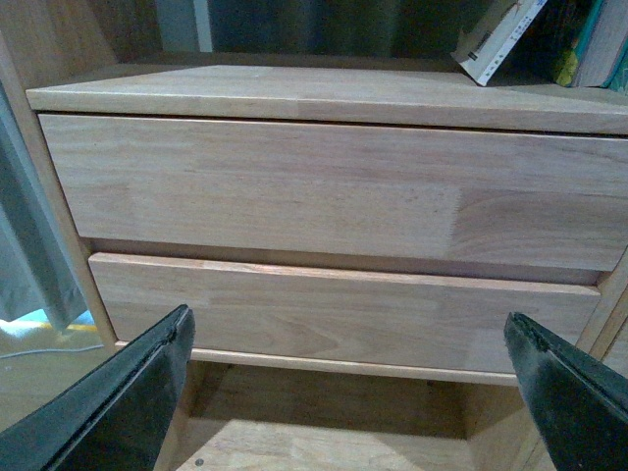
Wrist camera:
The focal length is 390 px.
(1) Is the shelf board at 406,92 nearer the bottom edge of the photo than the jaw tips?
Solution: No.
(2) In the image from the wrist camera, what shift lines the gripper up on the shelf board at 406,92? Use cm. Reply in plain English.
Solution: Shift 7.7 centimetres to the right and 0.8 centimetres up.
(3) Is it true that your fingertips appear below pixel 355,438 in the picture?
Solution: No.
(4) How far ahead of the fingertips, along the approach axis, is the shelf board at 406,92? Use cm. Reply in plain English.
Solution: 30.2 centimetres or so.
